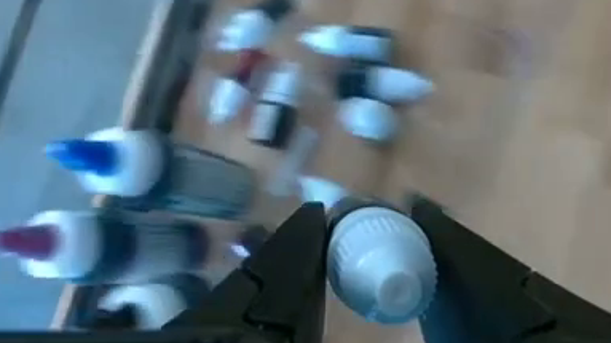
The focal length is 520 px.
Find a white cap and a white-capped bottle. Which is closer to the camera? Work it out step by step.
White cap: at (382, 270), depth ≈ 7.7 cm
White-capped bottle: at (165, 176), depth ≈ 21.6 cm
Compare the depths: 7.7 < 21.6
Closer to the camera: white cap
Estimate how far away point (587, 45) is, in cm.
24.7
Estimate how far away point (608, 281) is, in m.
0.22
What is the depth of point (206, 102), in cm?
31.3
